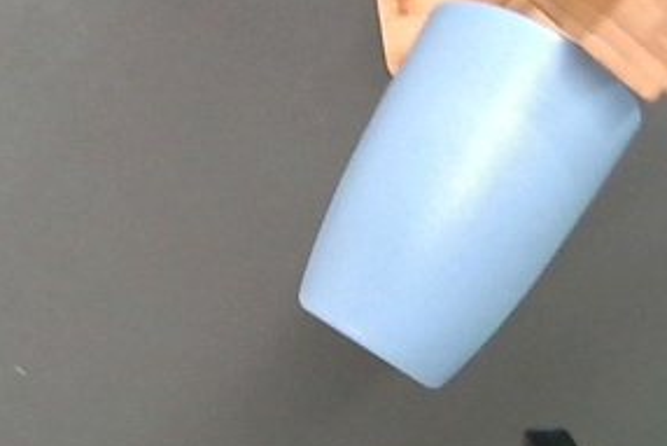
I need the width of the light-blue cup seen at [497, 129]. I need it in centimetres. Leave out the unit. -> 6.9
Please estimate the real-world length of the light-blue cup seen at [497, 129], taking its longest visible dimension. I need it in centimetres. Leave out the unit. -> 10.6
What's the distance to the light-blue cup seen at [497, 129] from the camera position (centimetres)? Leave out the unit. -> 26.1
